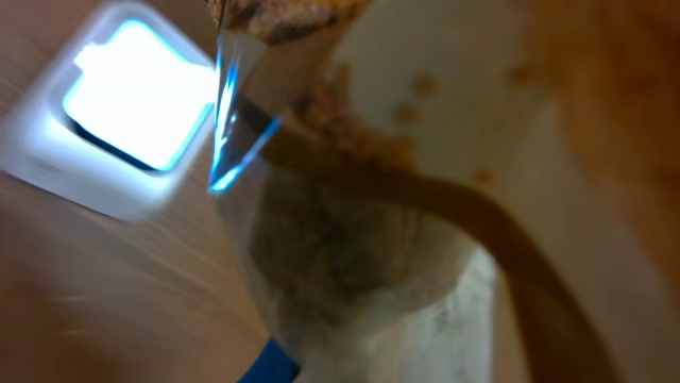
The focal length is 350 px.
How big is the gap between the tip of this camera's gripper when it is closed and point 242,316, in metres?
0.283

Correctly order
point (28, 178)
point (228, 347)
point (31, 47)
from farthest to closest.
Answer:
point (228, 347) → point (31, 47) → point (28, 178)

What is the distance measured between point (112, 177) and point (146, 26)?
4.11 inches

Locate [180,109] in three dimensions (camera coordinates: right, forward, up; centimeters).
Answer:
(-11.4, 25.1, 5.9)

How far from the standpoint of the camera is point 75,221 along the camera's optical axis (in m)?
0.256

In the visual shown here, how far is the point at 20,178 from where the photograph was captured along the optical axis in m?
0.233

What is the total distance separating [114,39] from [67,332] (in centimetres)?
20.4

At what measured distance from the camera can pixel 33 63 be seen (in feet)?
0.834

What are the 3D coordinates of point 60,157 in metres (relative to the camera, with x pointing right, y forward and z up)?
(-0.172, 0.212, 0.020)

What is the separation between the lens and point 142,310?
0.916ft

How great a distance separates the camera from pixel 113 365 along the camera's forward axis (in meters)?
0.257

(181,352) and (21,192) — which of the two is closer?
(21,192)

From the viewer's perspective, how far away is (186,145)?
0.256m

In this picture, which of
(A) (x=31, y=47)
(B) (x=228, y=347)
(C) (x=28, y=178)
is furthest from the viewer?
(B) (x=228, y=347)

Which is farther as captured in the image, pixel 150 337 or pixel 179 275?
pixel 179 275

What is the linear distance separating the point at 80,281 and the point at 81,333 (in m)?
0.037

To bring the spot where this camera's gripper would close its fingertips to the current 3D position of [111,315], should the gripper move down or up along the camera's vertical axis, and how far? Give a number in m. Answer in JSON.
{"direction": "down", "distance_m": 0.062}

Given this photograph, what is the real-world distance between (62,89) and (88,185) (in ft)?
0.207

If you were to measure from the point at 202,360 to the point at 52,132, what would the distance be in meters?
0.220

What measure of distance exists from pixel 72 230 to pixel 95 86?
111 mm

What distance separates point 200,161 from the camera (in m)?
0.342

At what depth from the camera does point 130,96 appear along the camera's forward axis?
0.752 feet

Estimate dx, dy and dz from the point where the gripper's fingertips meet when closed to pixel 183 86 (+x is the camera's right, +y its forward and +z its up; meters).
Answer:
(-0.112, 0.155, 0.110)

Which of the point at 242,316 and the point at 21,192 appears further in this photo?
the point at 242,316

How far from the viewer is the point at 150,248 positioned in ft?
0.957

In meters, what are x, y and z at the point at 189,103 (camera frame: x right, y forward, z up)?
(-0.109, 0.255, 0.064)
